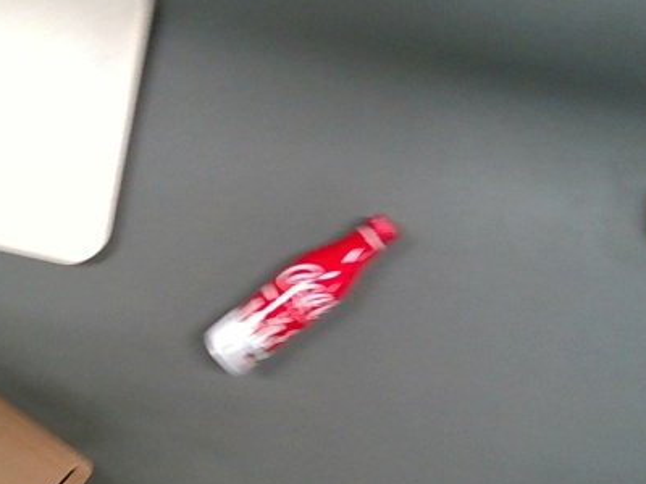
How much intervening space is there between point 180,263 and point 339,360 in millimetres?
174

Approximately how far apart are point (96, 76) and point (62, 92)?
3.4cm

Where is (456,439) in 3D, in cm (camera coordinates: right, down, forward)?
(12.7, 19.0, 59.0)

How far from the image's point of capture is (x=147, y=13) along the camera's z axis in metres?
0.550

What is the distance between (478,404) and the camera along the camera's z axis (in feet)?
1.930

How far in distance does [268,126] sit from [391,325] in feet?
0.696

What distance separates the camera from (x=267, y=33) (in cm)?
55.6

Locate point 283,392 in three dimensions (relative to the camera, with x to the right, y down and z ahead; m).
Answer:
(-0.038, 0.144, 0.581)

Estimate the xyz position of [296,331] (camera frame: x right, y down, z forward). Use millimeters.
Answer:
(-24, 79, 544)

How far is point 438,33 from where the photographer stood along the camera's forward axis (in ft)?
1.839

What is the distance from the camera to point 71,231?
562mm

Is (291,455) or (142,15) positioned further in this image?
(291,455)

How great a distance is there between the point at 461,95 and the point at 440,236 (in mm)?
124

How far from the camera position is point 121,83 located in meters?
0.553

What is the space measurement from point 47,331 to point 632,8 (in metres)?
0.596

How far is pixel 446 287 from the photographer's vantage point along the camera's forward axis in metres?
0.579

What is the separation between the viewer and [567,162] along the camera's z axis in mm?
573

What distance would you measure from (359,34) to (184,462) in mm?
428

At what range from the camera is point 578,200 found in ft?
1.892
